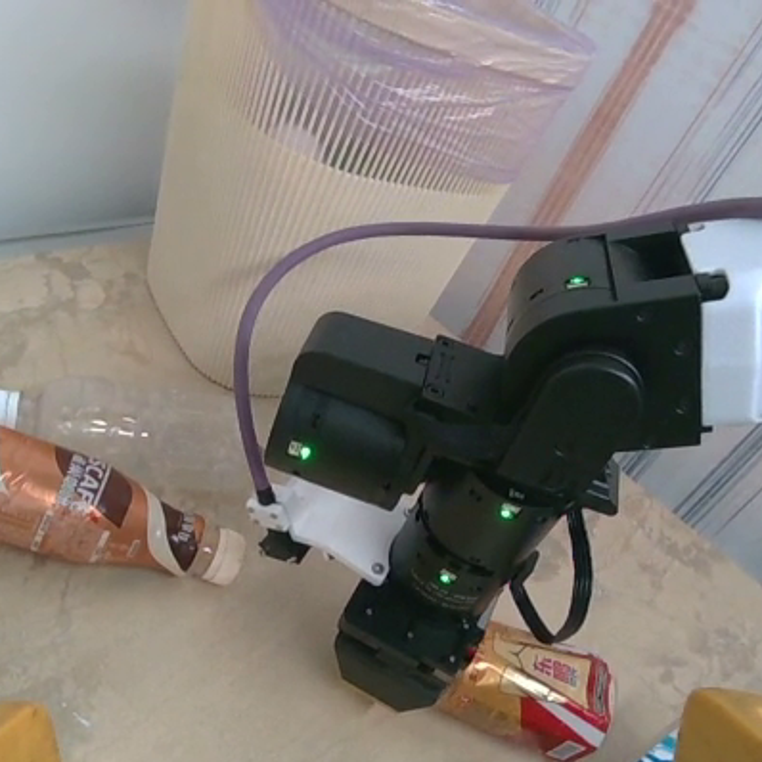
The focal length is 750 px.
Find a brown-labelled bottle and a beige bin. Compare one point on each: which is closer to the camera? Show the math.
Brown-labelled bottle: pixel (66, 502), depth ≈ 38.5 cm
Beige bin: pixel (324, 211), depth ≈ 47.8 cm
Compare the depths: 38.5 < 47.8
Closer: brown-labelled bottle
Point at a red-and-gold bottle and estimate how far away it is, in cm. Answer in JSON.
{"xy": [544, 690], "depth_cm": 41.5}
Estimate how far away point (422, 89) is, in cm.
42.6
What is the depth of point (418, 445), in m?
0.292
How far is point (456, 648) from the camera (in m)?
0.352
